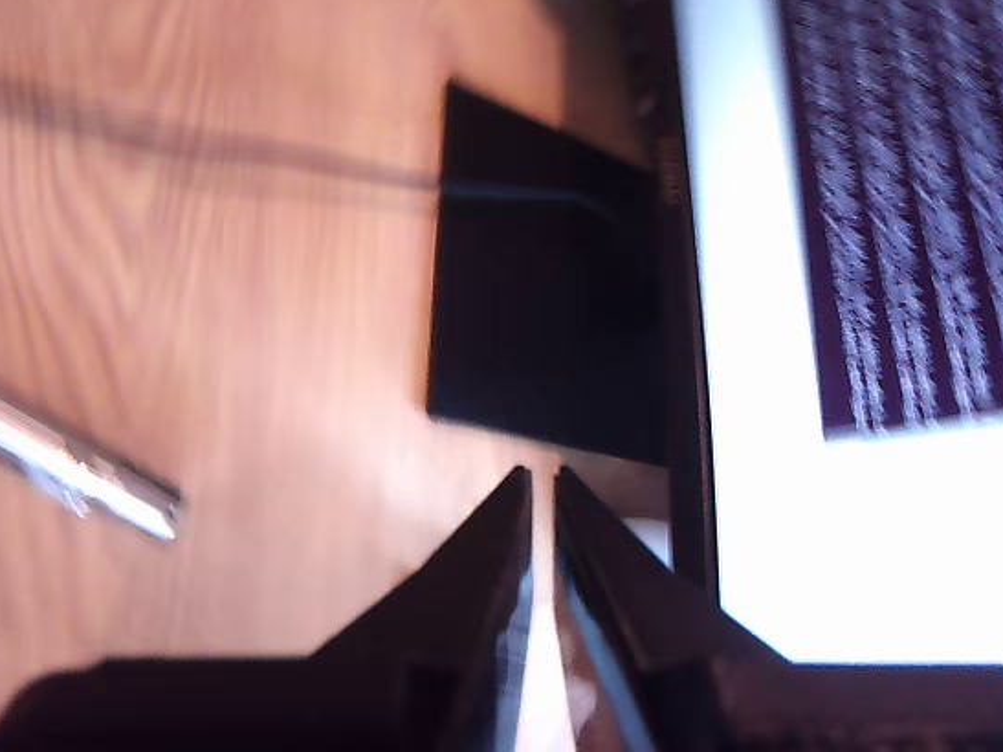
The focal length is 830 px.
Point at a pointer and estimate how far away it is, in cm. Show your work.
Position in the image: (50, 459)
Edges: (35, 485), (64, 430)
Span in the image = sqrt((64 - 35)**2 + (485 - 430)**2) = 62 px
Physical span ~ 1.9 cm
Distance from the camera = focal length * physical span / span in the image = 830 * 1.9 / 62 = 25.4 cm
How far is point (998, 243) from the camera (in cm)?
25.3
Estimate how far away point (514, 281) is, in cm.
42.7
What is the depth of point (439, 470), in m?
0.373
